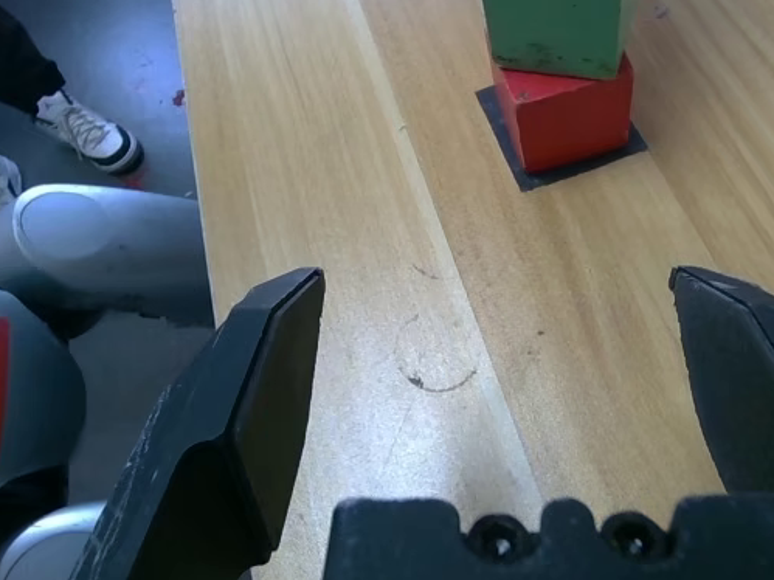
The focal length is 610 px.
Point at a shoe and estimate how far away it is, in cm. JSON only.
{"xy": [103, 141], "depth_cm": 136.5}
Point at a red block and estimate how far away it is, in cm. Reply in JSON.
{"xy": [563, 120], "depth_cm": 21.1}
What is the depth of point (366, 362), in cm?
21.1
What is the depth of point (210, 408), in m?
0.081
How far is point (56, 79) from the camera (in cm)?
138.3
